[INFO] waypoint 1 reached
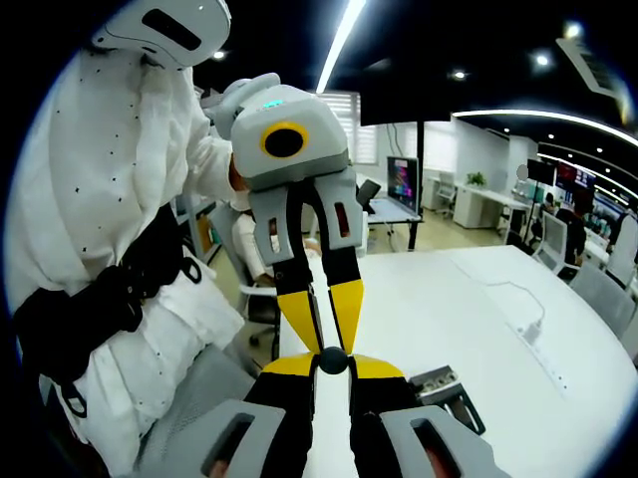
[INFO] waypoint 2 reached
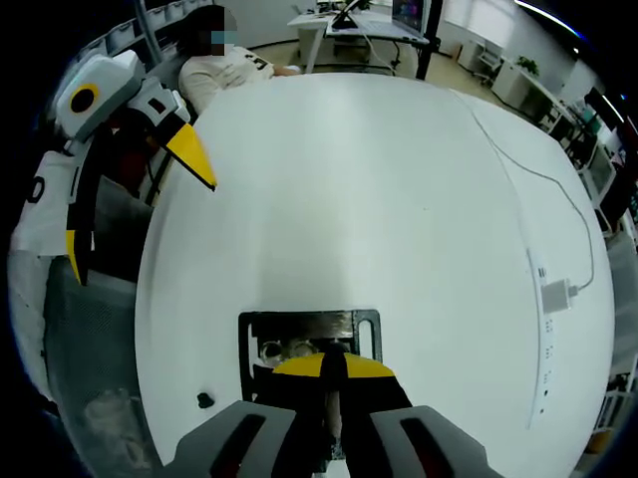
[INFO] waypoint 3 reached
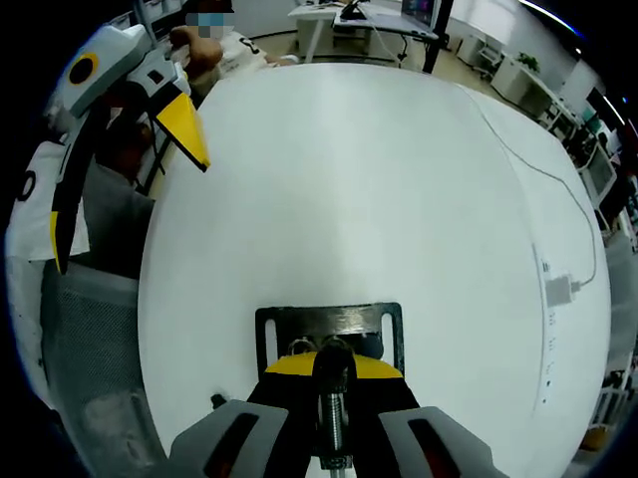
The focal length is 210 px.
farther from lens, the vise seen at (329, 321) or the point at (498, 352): The point at (498, 352)
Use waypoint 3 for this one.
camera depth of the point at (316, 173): 23cm
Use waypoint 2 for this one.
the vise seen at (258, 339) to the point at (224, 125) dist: 36cm
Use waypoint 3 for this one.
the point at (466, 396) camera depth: 16cm
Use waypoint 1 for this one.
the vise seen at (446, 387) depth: 24cm
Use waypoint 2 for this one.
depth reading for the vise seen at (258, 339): 15cm
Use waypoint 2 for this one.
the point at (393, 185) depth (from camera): 24cm
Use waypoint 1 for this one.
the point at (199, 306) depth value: 20cm
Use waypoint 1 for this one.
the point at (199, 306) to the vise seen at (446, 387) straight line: 36cm
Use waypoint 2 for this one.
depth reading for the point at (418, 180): 25cm
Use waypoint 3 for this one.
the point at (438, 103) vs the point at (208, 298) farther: The point at (438, 103)
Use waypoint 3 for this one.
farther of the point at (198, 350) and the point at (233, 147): The point at (233, 147)
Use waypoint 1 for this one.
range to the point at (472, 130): 376cm
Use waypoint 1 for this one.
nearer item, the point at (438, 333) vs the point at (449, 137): The point at (438, 333)
